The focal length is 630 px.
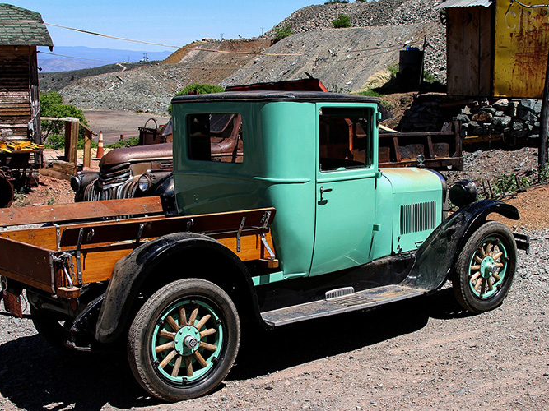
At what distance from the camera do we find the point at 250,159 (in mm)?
4656

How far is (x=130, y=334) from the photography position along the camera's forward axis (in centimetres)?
386

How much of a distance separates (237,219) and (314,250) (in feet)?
2.50

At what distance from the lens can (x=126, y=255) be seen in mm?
4081

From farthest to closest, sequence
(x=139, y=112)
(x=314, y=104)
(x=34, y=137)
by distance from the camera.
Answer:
(x=139, y=112)
(x=34, y=137)
(x=314, y=104)

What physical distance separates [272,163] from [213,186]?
0.66 metres

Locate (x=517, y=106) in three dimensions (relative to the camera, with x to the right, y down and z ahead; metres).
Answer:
(6.06, -2.48, 15.65)

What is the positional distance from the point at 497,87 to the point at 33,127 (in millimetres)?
12054

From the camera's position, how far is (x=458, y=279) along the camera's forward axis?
213 inches

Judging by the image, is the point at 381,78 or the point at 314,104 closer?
the point at 314,104

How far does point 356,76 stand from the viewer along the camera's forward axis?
38.0 meters

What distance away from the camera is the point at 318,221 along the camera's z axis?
15.7 feet

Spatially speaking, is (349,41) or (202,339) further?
(349,41)

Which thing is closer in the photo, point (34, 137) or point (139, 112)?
point (34, 137)

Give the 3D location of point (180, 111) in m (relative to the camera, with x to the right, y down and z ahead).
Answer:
(-0.76, -0.77, 5.14)

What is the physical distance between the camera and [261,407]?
3.99m

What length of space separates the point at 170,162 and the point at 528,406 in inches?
291

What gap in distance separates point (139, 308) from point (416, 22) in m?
46.5

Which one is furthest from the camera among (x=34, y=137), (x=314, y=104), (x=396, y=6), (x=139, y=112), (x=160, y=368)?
(x=396, y=6)

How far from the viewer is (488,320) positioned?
17.9ft

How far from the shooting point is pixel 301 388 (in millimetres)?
4263

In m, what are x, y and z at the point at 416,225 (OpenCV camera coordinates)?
(1.30, 0.19, 5.78)

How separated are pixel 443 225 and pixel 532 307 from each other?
1.19 meters
